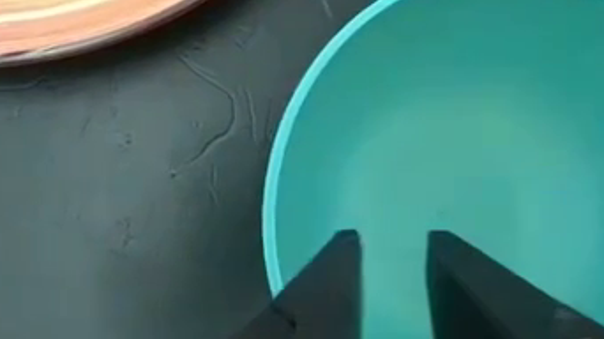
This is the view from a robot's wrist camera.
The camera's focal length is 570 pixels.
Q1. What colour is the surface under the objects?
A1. Dark grey

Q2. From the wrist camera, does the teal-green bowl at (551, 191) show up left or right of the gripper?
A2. right

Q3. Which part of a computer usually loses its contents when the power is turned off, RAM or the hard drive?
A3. RAM

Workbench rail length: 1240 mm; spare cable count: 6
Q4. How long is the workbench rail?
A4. 1240 mm

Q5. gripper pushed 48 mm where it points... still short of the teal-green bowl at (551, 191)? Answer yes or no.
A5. yes

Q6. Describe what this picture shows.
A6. A gripper's two dark fingers reach over a round teal dish on a dark, scuffed surface, with the edge of a brownish-orange, curved object in the top-left corner.

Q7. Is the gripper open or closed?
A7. The gripper is open.

